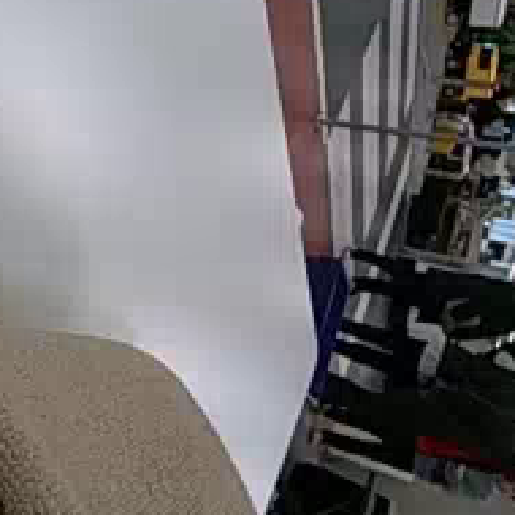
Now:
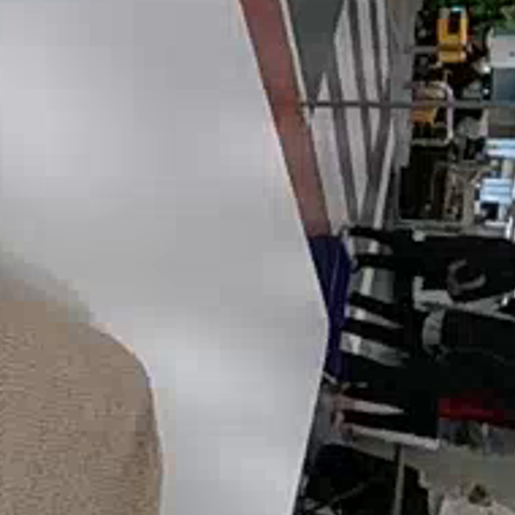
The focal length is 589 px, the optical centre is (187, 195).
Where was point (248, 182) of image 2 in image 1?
[253, 210]
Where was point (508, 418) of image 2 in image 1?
[484, 462]
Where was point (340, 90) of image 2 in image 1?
[361, 113]
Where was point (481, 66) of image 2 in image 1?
[506, 105]
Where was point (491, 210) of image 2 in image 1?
[498, 250]
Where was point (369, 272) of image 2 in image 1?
[366, 296]
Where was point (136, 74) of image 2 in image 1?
[155, 98]
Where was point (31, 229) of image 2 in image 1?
[28, 247]
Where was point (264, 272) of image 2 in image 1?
[258, 299]
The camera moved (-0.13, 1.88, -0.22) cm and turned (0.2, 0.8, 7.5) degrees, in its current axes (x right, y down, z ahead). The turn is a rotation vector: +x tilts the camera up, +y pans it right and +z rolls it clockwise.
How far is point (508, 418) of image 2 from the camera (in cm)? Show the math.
Match in image 1: (484, 462)
Lens distortion: small
Corrected for the turn = (484, 462) rotated by (-0.2, -0.8, -7.5) degrees = (506, 422)
Disparity in y = 422 - 418 = 4 px, too small to triangulate
Depth by eye: about 287.9 cm
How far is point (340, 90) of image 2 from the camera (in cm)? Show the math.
Match in image 1: (361, 113)
Lens distortion: small
Corrected for the turn = (361, 113) rotated by (-0.2, -0.8, -7.5) degrees = (340, 94)
Disparity in y = 94 - 90 = 4 px, too small to triangulate
Depth by eye: about 445.6 cm
